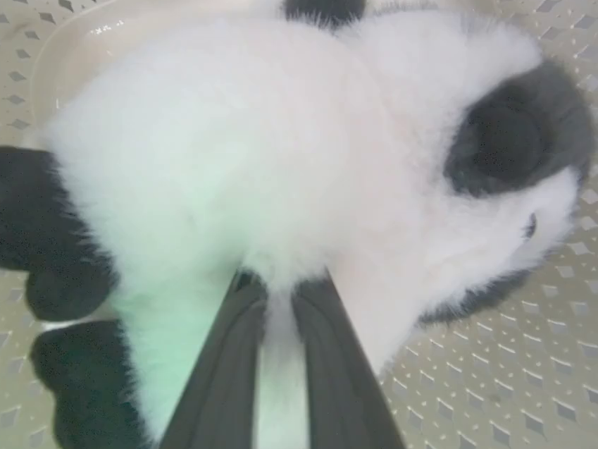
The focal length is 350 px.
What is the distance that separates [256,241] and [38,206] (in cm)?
6.1

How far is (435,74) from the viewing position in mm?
110

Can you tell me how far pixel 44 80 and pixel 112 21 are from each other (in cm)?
4.6

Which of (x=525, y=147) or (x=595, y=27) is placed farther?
(x=595, y=27)

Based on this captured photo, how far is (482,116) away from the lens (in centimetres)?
10.8

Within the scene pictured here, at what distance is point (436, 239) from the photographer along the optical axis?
0.114 meters

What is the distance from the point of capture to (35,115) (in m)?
0.169

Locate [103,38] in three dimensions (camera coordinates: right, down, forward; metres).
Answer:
(-0.103, -0.098, 0.175)

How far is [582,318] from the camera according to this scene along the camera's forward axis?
0.479 ft

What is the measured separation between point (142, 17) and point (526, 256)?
209 millimetres

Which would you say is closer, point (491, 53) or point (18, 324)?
point (491, 53)

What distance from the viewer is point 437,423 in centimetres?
13.4

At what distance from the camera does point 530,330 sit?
157 millimetres

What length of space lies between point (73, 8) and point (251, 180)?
152 millimetres

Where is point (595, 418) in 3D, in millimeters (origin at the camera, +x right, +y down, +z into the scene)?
(103, 68, 118)

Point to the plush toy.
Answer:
(279, 134)

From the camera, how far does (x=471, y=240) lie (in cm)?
11.5

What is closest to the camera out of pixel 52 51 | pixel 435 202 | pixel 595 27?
pixel 435 202
